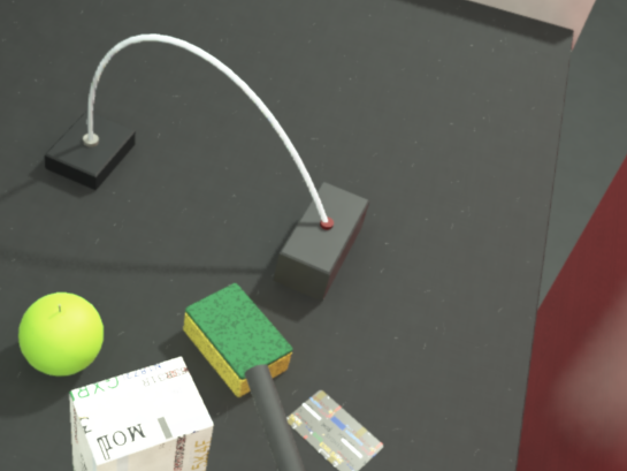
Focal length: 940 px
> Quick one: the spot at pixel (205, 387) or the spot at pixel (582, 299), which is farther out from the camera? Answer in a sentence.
The spot at pixel (582, 299) is the farther one.
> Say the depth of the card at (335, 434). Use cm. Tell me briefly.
About 92.4 cm from the camera.
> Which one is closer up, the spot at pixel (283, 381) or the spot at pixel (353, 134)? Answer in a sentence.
Pretty sure it's the spot at pixel (283, 381).
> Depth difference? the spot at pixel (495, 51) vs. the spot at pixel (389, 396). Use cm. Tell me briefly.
Looks like 43.6 cm.
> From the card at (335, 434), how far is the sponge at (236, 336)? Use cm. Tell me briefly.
About 13.7 cm apart.
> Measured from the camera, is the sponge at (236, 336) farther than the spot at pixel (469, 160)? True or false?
false
